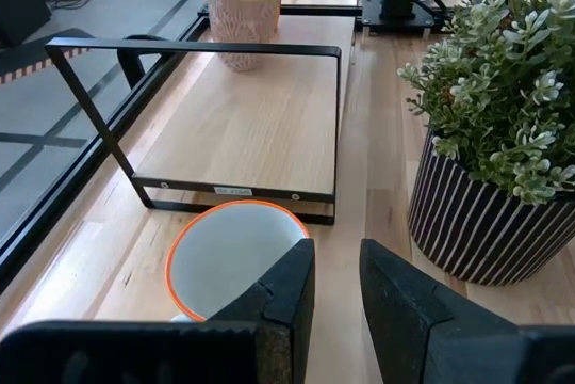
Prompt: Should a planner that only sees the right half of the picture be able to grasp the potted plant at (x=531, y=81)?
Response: Yes.

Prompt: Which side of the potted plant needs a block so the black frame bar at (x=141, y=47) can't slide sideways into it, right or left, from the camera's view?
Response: Left.

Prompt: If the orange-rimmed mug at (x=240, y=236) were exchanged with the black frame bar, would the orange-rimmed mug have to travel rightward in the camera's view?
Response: No.

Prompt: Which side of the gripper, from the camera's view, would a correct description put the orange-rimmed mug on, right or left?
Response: Left.

